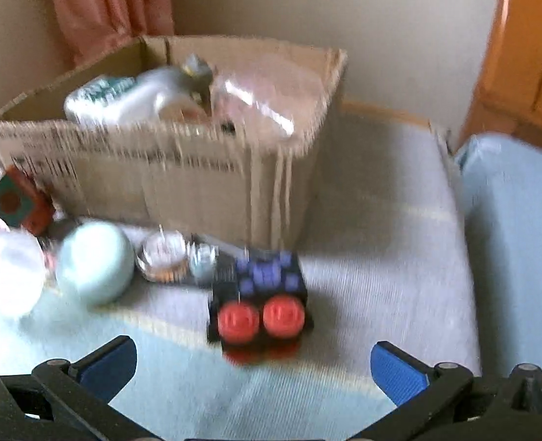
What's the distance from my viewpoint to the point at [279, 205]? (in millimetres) 198
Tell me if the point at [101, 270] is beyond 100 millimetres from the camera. yes
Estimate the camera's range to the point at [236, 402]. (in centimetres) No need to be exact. 16
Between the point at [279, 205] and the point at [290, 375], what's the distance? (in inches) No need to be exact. 4
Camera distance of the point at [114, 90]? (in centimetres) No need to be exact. 28
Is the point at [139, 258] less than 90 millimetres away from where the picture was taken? no
